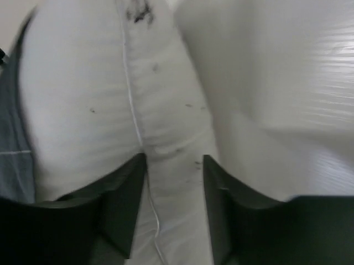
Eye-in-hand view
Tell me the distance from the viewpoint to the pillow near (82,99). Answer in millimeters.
160 mm.
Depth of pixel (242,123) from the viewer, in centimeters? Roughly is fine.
18 cm.
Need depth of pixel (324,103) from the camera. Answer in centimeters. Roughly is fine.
13 cm.
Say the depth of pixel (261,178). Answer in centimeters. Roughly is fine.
18 cm.
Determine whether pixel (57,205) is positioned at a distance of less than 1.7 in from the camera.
No.
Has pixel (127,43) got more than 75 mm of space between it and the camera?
Yes.
